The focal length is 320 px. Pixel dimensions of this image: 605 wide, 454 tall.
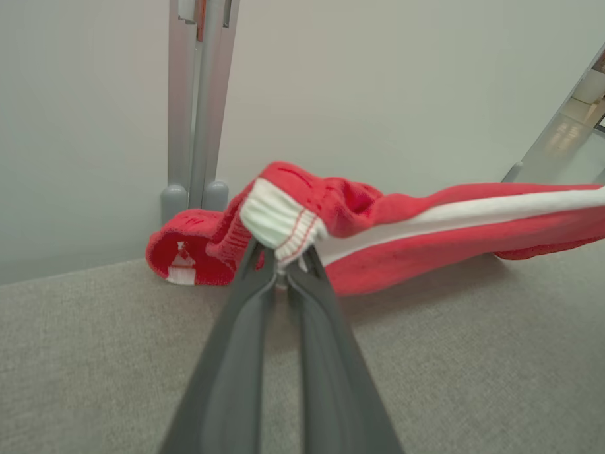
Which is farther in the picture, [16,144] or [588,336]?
[16,144]

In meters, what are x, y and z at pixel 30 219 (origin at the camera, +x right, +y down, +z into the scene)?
(-0.376, -0.010, 0.399)

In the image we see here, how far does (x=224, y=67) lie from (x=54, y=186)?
0.28 meters

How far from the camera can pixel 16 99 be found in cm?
31.0

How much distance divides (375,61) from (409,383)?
471 millimetres

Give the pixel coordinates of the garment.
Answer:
(409, 234)

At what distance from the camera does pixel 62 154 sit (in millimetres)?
370

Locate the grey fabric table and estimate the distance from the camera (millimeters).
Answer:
[46, 369], 145 millimeters

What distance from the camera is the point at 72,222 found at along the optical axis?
17.10 inches

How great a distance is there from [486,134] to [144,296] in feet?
2.73

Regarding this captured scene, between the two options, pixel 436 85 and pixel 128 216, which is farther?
pixel 436 85

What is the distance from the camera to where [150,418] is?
5.61 inches

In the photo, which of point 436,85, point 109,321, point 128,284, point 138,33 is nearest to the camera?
point 109,321

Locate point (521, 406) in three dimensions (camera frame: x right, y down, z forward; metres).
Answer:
(0.132, 0.108, 0.204)

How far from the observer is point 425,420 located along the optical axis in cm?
17.9

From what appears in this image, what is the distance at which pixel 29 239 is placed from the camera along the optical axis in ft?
1.36

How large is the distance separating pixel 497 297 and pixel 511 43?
0.57 m

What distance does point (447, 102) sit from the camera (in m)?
0.64

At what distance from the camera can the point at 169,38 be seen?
1.136 feet

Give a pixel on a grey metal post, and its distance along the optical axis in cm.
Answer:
(206, 92), 40.8 cm
